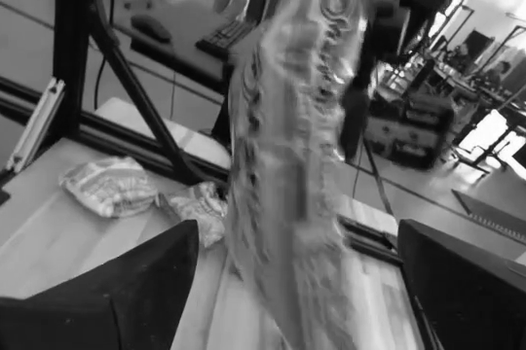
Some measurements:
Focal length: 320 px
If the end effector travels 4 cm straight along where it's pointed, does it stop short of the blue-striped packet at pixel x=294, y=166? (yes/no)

no

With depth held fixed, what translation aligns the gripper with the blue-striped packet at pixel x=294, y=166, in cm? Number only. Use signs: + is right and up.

[-0.2, 1.7]

